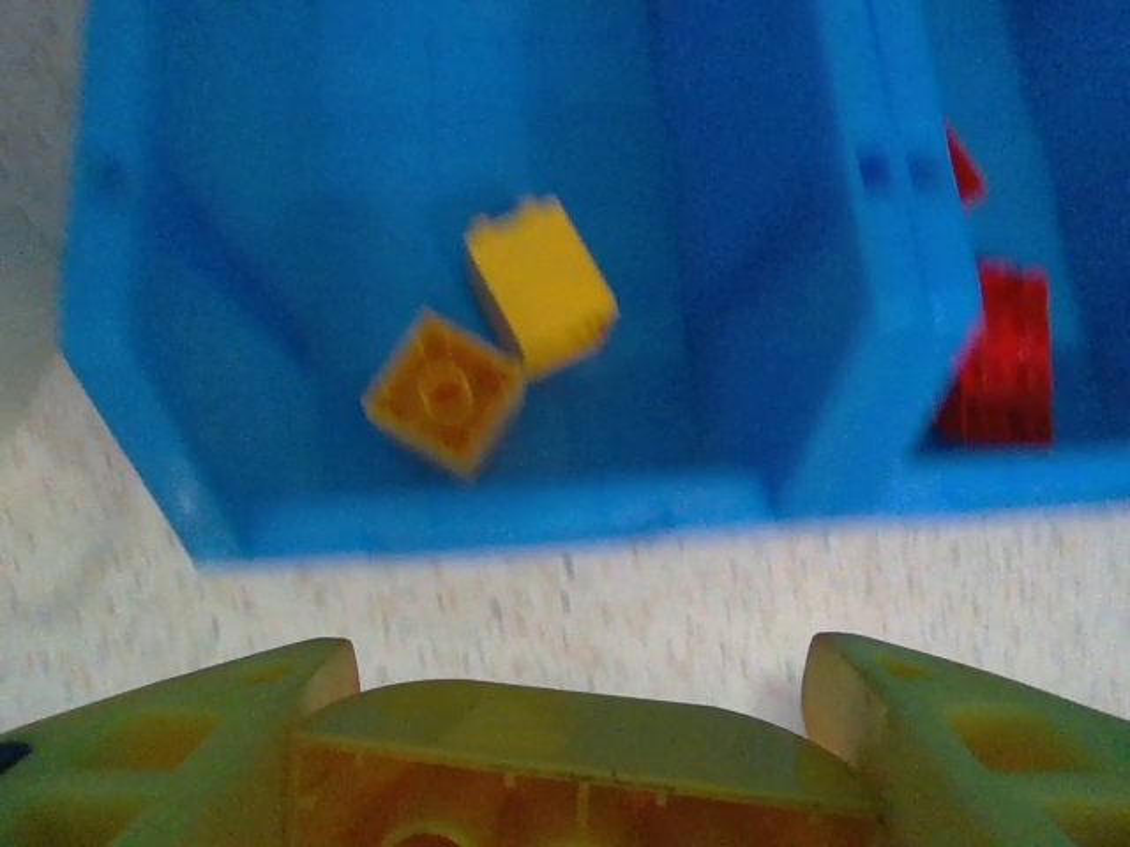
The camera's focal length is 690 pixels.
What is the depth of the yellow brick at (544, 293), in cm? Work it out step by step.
True size ≈ 4.8 cm
Endpoints: (507, 218), (577, 359)
Size in the image = √((577 - 507)² + (359 - 218)²) = 157 px
Distance from the camera = focal length · true size / size in the image = 690 · 4.8 / 157 = 21.1 cm
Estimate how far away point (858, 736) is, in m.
0.07
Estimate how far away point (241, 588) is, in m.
0.21
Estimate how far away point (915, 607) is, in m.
0.23
